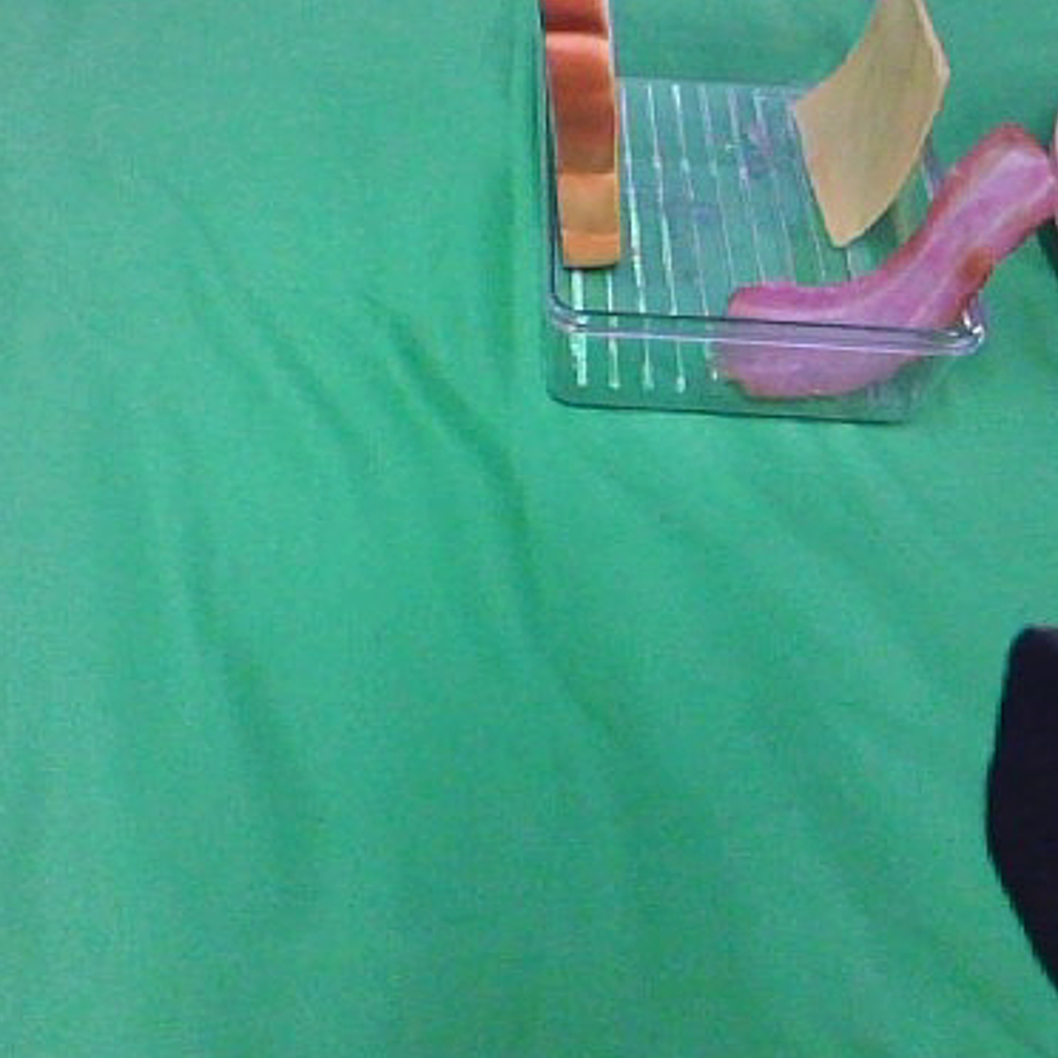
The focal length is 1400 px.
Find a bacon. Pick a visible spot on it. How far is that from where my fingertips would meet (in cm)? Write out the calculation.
Where the fingertips would meet: at (426, 735), depth ≈ 12.1 cm
Bacon: at (1005, 189), depth ≈ 42.8 cm
Ahead = object depth - fingertip depth = 42.8 - 12.1 = 30.7 cm
Right of the fingertips ≈ 17.5 cm
Down from the fingertips ≈ -8.6 cm
Distance = √(ahead² + right² + down²) = √(30.7² + 17.5² + (-8.6)²) = 36.4 cm
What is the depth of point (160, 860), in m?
0.361
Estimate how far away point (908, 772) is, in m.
0.387
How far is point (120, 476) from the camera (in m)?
0.437
